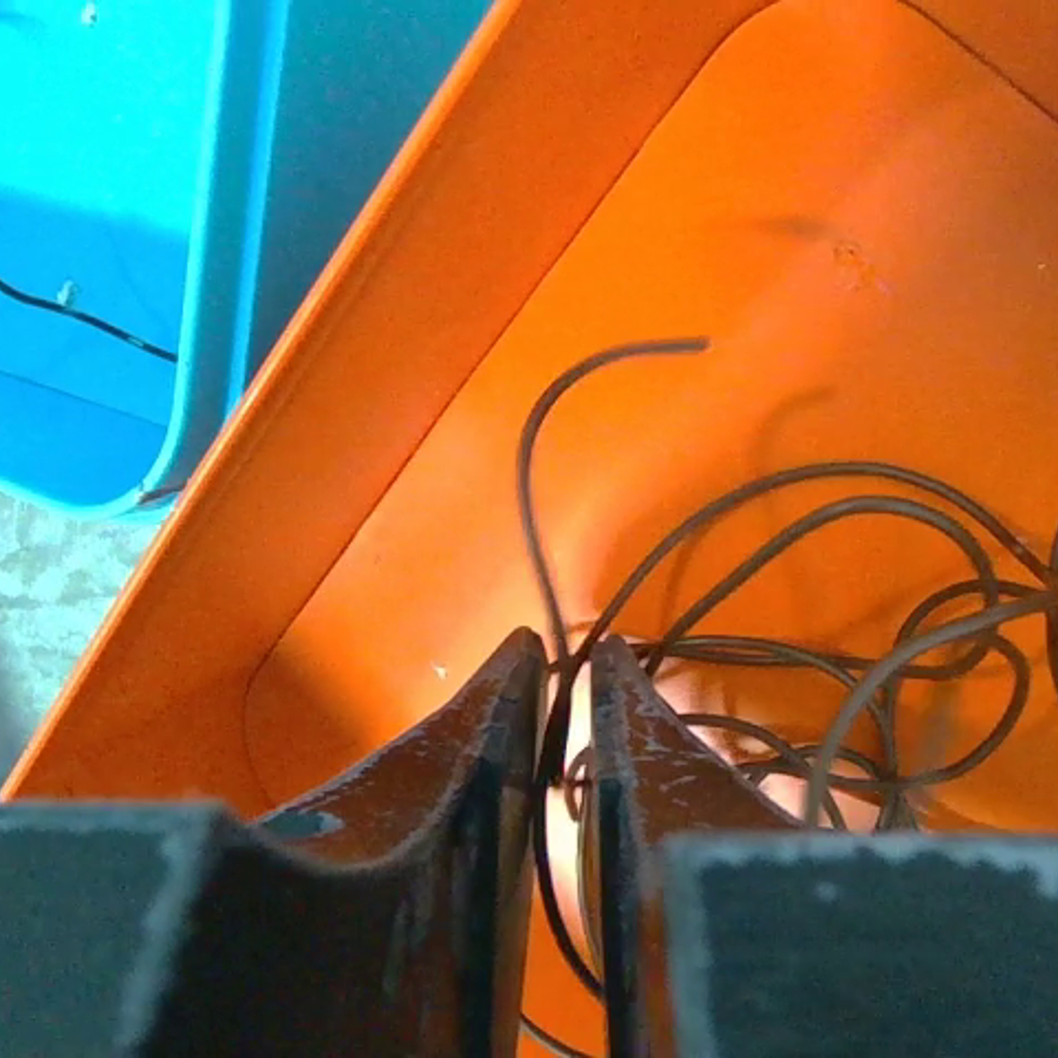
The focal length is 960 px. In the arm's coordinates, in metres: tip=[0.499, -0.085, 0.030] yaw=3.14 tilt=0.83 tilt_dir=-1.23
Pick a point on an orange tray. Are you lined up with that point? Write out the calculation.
Orange tray: pixel (924, 192)
Spot straight below the gripper: (603, 627)
Offset right in the image ≈ 0.050 m
Offset up in the image ≈ 0.068 m
Image right, in the arm's axes = (cos(yaw), sin(yaw)) = (cos(3.14), sin(3.14)) = (-1.000, 0.002)
Image up, in the arm's axes = (-sin(yaw), cos(yaw)) = (-0.002, -1.000)
Move = offset right × image right + offset up × image up = 0.050 × (-1.000, 0.002) + 0.068 × (-0.002, -1.000) = (-0.050, -0.068) m
Target = tip + move = (0.499, -0.085) + (-0.050, -0.068) = (0.449, -0.153) m
Length of the move = √((-0.050)² + (-0.068)²) = 0.084 m
Lined up (within 0.02 m)? 0.084 ≥ 0.02, so no
